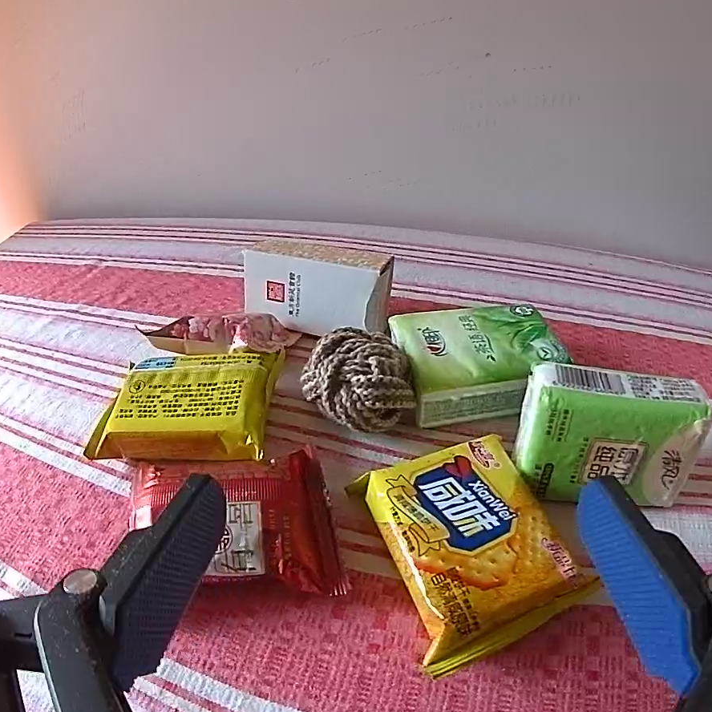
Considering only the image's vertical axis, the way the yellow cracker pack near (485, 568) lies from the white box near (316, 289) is down.
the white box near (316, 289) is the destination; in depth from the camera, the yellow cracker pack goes farther
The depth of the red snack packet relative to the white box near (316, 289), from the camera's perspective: closer.
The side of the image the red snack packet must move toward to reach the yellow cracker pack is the right.
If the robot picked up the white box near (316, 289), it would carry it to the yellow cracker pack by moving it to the right in the frame.
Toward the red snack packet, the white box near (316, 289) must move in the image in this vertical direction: down.
